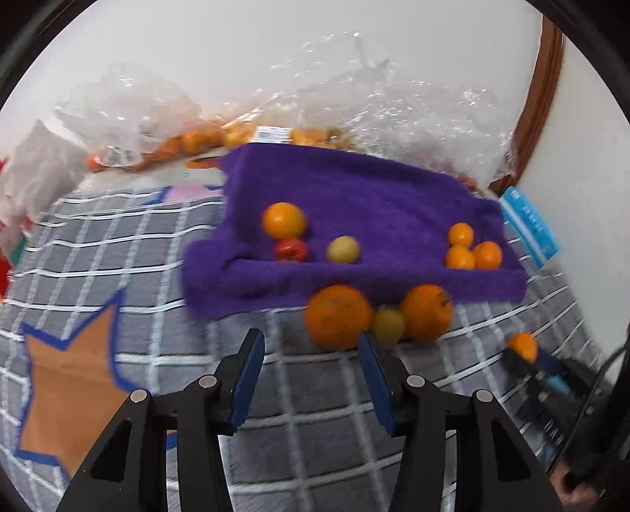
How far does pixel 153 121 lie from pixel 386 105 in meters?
0.326

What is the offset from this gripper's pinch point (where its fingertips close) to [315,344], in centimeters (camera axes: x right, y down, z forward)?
(0.3, 1.0, 2.1)

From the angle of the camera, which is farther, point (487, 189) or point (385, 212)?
point (487, 189)

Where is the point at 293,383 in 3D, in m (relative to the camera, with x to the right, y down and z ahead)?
(-0.010, 0.064, 0.131)

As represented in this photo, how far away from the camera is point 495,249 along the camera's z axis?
0.673 feet

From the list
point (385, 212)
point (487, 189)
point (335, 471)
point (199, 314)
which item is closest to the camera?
point (335, 471)

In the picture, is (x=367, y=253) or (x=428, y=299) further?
(x=367, y=253)

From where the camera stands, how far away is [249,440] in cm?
10.2

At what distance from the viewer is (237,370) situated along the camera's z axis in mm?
81

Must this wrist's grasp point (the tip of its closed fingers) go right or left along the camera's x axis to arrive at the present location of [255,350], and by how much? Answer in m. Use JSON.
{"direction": "left", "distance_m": 0.024}

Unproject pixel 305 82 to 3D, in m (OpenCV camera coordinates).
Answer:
(-0.009, -0.286, 0.279)

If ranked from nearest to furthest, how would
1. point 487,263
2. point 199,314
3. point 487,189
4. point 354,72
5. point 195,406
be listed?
point 195,406
point 199,314
point 487,263
point 354,72
point 487,189

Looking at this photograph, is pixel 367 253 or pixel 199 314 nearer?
pixel 199 314

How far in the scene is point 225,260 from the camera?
0.132 meters

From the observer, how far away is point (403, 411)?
2.61 inches

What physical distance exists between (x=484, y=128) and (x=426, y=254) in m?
0.245

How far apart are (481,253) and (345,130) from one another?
10.43 inches

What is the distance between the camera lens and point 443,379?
146 millimetres

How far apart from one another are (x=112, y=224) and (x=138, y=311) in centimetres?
12.3

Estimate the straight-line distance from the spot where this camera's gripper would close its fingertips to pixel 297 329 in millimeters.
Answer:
27

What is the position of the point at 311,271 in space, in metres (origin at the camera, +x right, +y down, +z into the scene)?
(0.000, -0.001, 0.146)

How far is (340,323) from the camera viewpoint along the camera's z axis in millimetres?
136

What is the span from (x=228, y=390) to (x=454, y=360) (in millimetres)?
167

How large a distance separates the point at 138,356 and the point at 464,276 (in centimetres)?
24.8

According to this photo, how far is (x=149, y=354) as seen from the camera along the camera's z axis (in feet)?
0.393

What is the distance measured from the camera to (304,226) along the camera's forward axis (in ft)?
0.630

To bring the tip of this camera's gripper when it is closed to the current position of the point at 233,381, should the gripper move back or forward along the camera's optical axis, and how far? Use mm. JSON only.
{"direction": "back", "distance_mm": 55}
